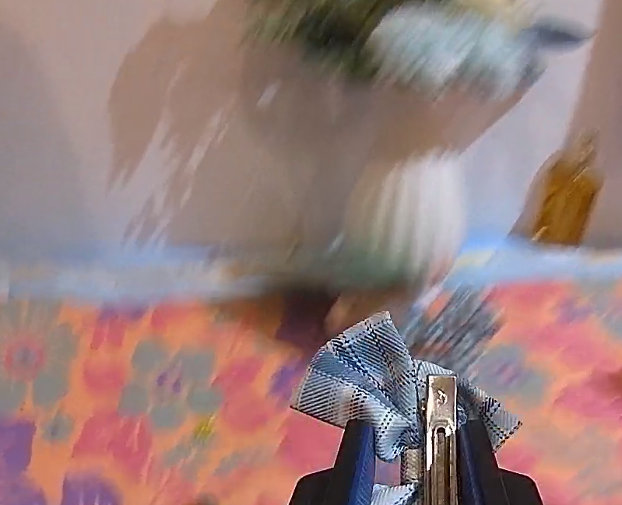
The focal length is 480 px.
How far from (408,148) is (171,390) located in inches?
8.74

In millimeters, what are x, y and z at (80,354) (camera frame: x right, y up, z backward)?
(-163, -64, -300)

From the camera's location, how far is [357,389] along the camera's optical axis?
129 millimetres

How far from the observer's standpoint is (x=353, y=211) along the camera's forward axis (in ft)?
1.157

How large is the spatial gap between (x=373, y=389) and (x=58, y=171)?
380 millimetres

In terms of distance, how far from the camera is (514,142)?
0.448 meters

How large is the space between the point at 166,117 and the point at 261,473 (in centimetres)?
29.7

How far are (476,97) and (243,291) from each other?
0.734 ft

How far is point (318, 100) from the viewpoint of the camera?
405 millimetres

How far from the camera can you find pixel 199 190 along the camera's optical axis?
427 mm

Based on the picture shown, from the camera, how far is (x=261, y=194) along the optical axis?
440 millimetres

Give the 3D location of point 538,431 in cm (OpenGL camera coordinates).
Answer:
(13.5, -10.8, -25.1)

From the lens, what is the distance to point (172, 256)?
1.416 feet

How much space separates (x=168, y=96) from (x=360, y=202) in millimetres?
191

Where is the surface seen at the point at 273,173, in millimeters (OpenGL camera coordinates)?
(-35, 72, -431)

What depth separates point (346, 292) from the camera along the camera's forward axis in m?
0.289

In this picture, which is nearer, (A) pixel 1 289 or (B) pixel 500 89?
(B) pixel 500 89

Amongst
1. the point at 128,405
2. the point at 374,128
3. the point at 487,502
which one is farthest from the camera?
the point at 374,128

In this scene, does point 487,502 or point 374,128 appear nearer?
point 487,502

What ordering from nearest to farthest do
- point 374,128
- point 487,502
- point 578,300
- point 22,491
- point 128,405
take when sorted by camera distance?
point 487,502, point 22,491, point 128,405, point 578,300, point 374,128

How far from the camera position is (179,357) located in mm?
305

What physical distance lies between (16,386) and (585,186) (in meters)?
0.540

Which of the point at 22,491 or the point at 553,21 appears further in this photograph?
the point at 553,21
